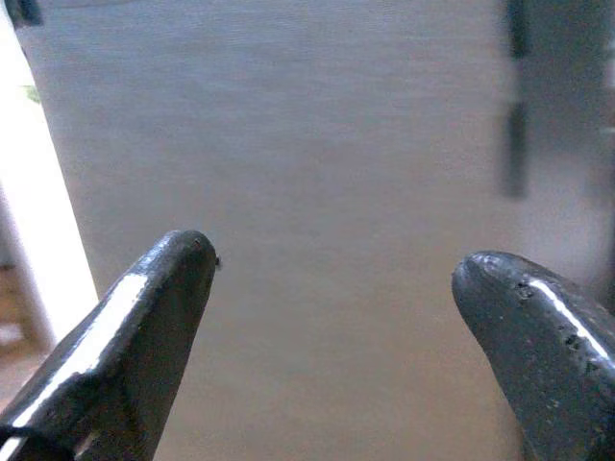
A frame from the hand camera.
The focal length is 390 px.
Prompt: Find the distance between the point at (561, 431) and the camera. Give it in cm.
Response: about 6.5cm

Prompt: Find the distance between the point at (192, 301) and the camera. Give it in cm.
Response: about 8.7cm

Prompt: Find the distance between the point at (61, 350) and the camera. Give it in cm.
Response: about 6.1cm

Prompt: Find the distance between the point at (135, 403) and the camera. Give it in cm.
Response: about 6.3cm

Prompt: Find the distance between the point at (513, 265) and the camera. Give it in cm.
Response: about 8.2cm

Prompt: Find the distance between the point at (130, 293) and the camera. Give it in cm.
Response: about 6.9cm

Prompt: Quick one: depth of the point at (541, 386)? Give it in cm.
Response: about 7.0cm

